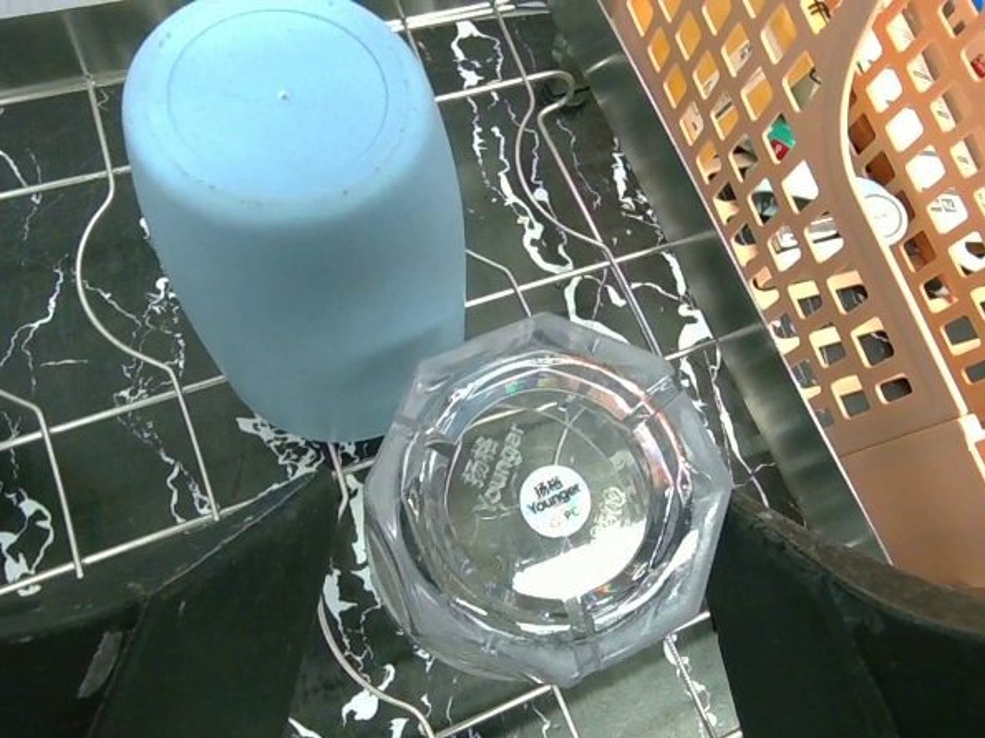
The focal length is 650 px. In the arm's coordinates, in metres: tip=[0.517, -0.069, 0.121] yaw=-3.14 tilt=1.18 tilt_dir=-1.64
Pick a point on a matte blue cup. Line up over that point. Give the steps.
Matte blue cup: pixel (292, 158)
Spot straight below the gripper: (510, 484)
Gap right in the image ≈ -0.046 m
Gap up in the image ≈ 0.044 m
Image right, in the arm's axes = (cos(yaw), sin(yaw)) = (cos(-3.14), sin(-3.14)) = (-1.000, -0.002)
Image up, in the arm's axes = (-sin(yaw), cos(yaw)) = (0.002, -1.000)
Move = gap right × image right + gap up × image up = -0.046 × (-1.000, -0.002) + 0.044 × (0.002, -1.000) = (0.046, -0.044) m
Target = tip + move = (0.517, -0.069) + (0.046, -0.044) = (0.563, -0.113) m
Distance to move = √(0.046² + (-0.044)²) = 0.064 m
Lined up already (within 0.02 m)? 0.064 ≥ 0.02, so no
